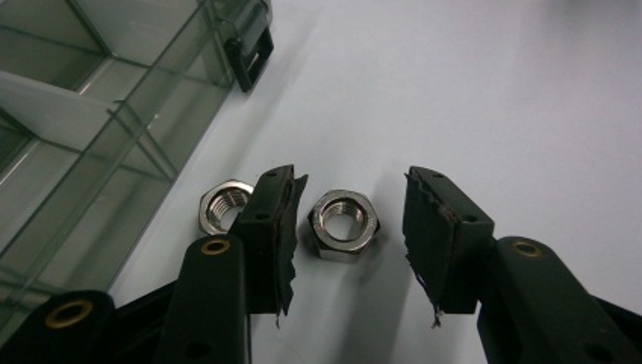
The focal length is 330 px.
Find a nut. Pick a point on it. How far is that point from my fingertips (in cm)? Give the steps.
Where the fingertips would meet: pixel (349, 204), depth ≈ 11.4 cm
Nut: pixel (339, 202), depth ≈ 10.8 cm
Forward = object depth - fingertip depth = 10.8 - 11.4 = -0.6 cm
Right of the fingertips ≈ -0.3 cm
Down from the fingertips ≈ -0.1 cm
Distance = √(forward² + right² + down²) = √((-0.6)² + (-0.3)² + (-0.1)²) = 0.7 cm
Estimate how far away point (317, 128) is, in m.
0.135
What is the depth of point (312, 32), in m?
0.162
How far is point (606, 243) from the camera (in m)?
0.112
